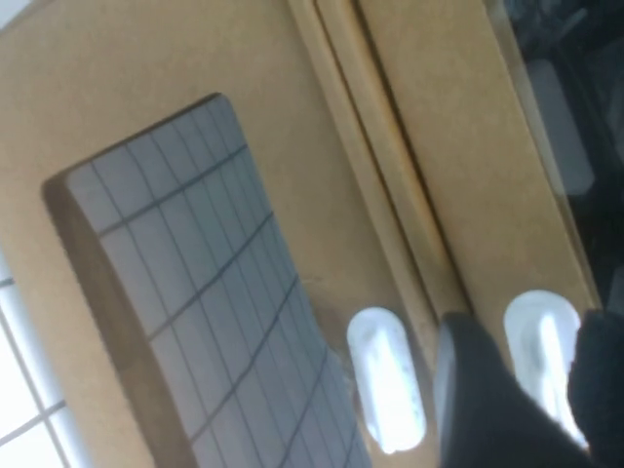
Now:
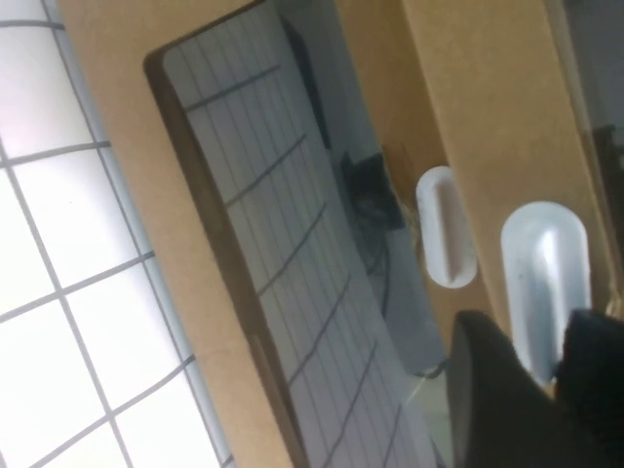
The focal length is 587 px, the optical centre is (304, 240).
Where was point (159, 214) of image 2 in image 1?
[67, 354]
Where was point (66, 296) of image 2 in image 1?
out of view
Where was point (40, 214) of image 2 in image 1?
out of view
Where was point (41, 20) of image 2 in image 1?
out of view
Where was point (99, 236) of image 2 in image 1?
out of view
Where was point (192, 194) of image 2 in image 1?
[101, 334]
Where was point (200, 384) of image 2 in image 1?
out of view
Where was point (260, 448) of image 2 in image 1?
out of view
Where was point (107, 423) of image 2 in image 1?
out of view
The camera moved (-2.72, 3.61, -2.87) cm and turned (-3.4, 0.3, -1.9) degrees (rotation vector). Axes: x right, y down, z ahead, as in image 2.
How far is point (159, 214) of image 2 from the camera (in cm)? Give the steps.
Same point in image 1: (67, 354)
Lens distortion: small
Corrected for the turn = (67, 354) rotated by (3.4, -0.3, 1.9) degrees = (63, 311)
Shift in y = 311 − 214 = 97 px
Pixels from centre = 311 − 240 = 71 px
Depth = (focal length × move down − pixels from centre × move ahead) ÷ shift = (587 × 3.61 − 71 × (-2.87)) ÷ 97 = (2119.07 − (-203.77)) ÷ 97 = 2322.84 ÷ 97 = 23.9 cm
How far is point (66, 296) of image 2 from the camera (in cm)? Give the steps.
Same point in image 1: out of view, so can't triangulate
Estimated depth ≈ 21.5 cm
